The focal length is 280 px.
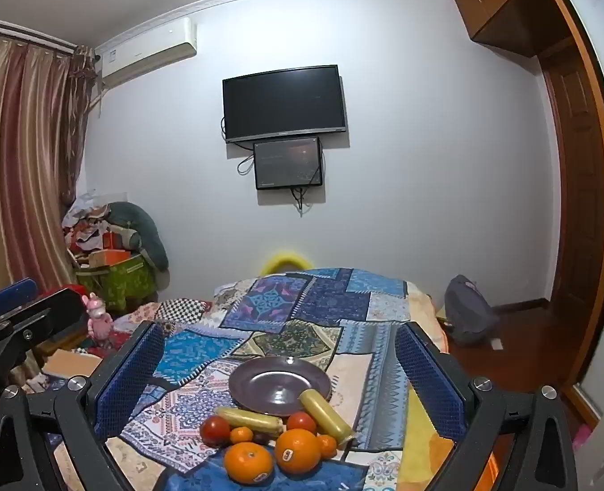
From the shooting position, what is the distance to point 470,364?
1.243 m

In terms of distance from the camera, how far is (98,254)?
4.389ft

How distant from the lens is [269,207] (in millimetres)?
1688

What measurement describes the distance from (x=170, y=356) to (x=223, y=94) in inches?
60.71

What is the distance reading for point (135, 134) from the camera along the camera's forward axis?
1.669m

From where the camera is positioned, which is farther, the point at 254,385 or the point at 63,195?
the point at 63,195

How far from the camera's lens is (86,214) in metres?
1.635

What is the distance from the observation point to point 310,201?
5.445 ft

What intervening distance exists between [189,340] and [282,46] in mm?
1756

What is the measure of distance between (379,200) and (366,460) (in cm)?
148.4

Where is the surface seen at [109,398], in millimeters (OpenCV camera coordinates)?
(-61, 50, 63)

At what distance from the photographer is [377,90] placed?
147.5 centimetres

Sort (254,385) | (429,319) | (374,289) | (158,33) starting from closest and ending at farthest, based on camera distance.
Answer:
1. (254,385)
2. (429,319)
3. (374,289)
4. (158,33)

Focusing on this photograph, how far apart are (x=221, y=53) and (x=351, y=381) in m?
1.978

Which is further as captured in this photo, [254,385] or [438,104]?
[438,104]

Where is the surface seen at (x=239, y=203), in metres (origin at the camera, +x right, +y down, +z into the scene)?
(-0.392, -0.267, 1.701)

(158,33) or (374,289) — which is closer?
(374,289)

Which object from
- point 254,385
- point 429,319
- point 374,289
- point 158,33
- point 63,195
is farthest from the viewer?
point 63,195

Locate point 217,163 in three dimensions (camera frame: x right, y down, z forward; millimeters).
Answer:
(-538, -529, 1665)

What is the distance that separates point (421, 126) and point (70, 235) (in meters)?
2.495

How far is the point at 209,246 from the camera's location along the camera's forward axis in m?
1.772

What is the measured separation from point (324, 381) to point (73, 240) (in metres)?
1.898

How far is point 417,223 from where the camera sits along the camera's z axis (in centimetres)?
162.0
